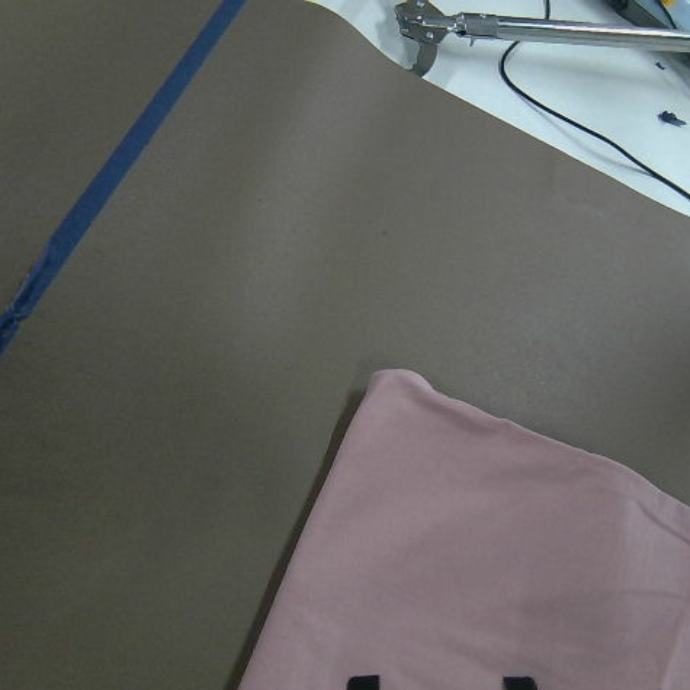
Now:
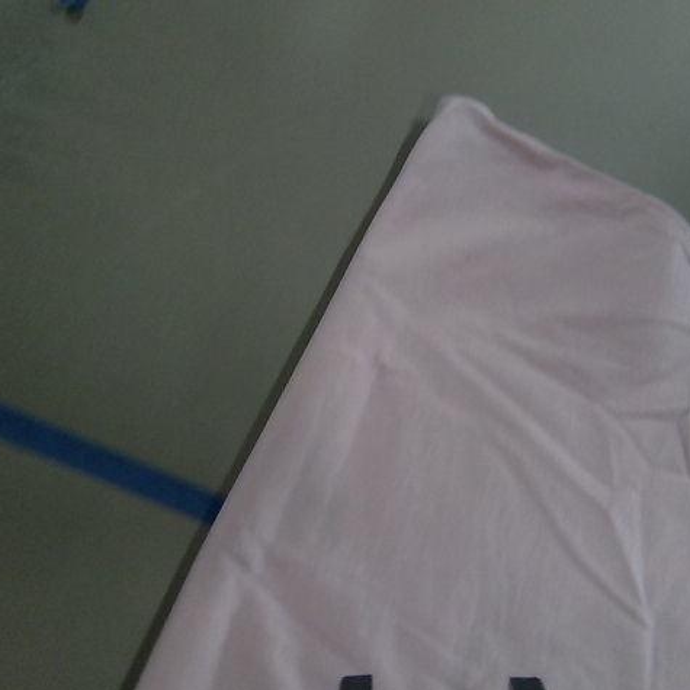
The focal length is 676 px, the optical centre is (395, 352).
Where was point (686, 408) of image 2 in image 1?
[657, 688]
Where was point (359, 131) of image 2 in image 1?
[288, 431]
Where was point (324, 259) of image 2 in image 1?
[251, 590]
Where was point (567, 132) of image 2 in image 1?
[509, 384]
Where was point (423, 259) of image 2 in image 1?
[358, 568]
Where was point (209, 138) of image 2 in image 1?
[128, 475]
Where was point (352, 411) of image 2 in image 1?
out of view
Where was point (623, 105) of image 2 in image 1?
[568, 339]
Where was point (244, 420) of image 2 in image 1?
out of view
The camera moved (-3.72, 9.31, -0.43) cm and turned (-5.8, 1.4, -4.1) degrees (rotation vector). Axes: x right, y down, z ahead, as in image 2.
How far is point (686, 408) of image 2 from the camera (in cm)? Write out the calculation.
In image 1: (657, 688)
Lens distortion: small
With the camera's turn undone = (657, 688) rotated by (5.8, -1.4, 4.1) degrees = (606, 620)
Disparity in y = 620 - 408 = 212 px
Pixels from centre = 620 - 352 = 268 px
Depth = (focal length × move down - pixels from centre × move ahead) / disparity = (676 × 9.31 - 268 × (-0.43)) / 212 = (6293.56 - (-115.24)) / 212 = 6408.8 / 212 = 30.2 cm
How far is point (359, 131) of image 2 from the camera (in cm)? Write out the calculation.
In image 1: (288, 431)
Lens distortion: small
With the camera's turn undone = (288, 431) rotated by (5.8, -1.4, 4.1) degrees = (269, 354)
Disparity in y = 354 - 131 = 223 px
Pixels from centre = 354 - 352 = 2 px
Depth = (focal length × move down - pixels from centre × move ahead) / disparity = (676 × 9.31 - 2 × (-0.43)) / 223 = (6293.56 - (-0.86)) / 223 = 6294.42 / 223 = 28.2 cm
